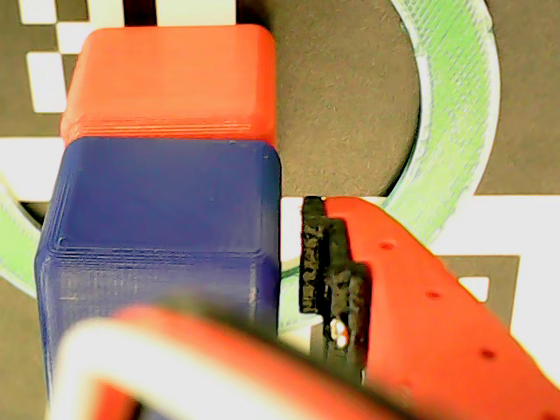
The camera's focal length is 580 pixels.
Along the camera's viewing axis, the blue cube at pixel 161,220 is 5.7 centimetres out.
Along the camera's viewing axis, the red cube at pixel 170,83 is 7.0 centimetres out.
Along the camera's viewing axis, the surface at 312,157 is 8.8 centimetres out.
